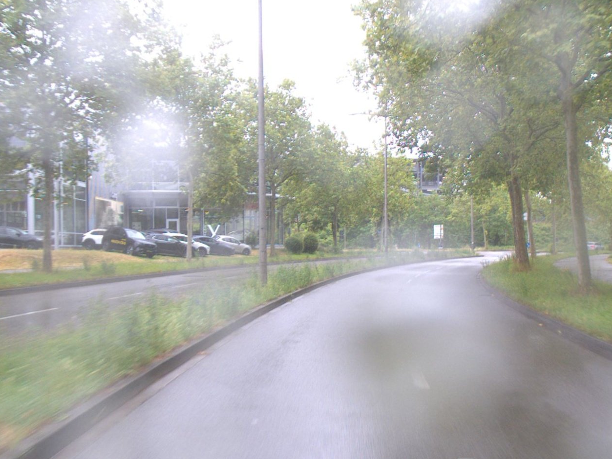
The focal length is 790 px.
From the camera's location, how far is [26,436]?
18.1ft

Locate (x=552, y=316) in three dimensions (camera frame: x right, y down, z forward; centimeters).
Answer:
(503, 169, 1590)

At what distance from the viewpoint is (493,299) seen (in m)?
22.9

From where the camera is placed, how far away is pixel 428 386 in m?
8.57

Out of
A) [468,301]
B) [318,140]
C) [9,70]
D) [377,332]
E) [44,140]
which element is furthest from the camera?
[318,140]

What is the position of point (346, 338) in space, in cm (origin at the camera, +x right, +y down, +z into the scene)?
(66, 172, 1303)

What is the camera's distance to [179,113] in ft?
139

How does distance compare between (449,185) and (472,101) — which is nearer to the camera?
(472,101)

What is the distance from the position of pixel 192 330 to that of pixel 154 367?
92.8 inches

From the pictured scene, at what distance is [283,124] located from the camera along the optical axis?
61.5 meters

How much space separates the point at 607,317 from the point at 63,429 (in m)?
10.7

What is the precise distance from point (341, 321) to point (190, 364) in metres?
5.54

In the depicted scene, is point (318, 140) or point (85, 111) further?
point (318, 140)

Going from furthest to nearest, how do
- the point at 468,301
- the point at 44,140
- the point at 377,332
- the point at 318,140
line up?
1. the point at 318,140
2. the point at 44,140
3. the point at 468,301
4. the point at 377,332

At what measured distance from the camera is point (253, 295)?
59.9 feet

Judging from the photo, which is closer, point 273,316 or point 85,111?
point 273,316

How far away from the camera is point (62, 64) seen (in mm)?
27334

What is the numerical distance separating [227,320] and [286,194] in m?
59.2

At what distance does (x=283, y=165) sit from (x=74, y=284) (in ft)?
107

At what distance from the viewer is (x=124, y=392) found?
294 inches

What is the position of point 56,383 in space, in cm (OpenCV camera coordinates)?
(-211, 124, 674)

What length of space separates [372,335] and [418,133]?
96.7 feet

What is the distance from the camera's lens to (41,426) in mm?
5712
